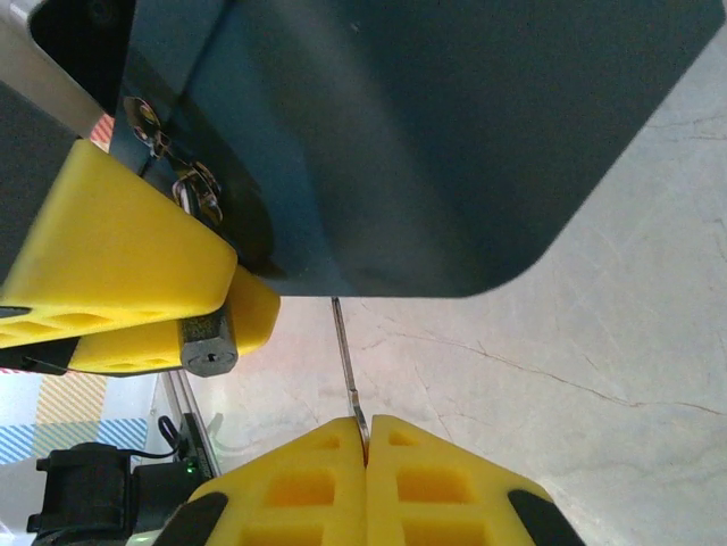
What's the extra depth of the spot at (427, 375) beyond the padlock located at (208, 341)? approximately 0.111 metres
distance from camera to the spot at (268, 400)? approximately 0.363 metres
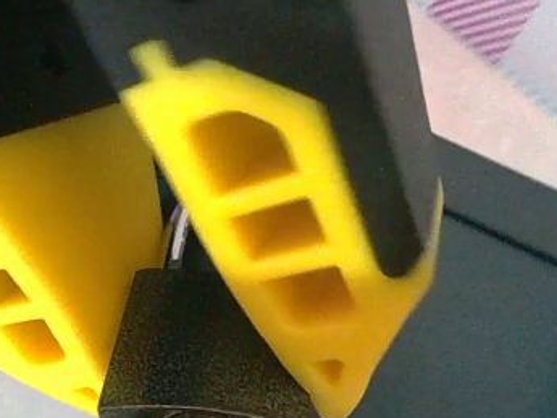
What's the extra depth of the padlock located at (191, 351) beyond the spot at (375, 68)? approximately 0.029 metres
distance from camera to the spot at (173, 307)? approximately 0.097 metres
